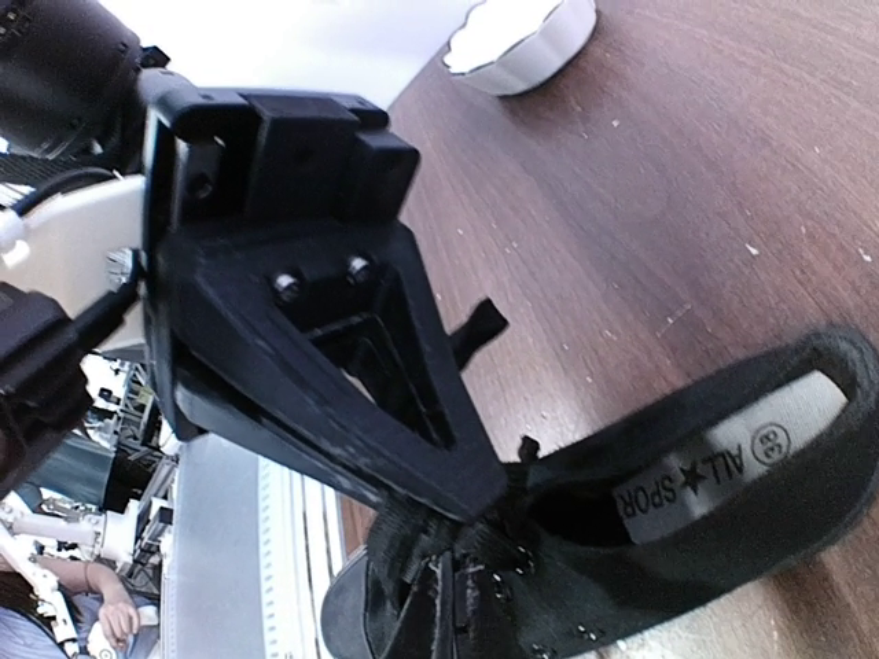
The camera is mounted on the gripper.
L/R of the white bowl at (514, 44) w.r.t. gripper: Right.
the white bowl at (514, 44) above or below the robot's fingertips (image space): Above.
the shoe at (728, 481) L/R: Right.
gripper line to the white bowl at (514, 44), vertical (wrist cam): Up 15.2 cm.
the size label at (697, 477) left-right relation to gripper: Right.
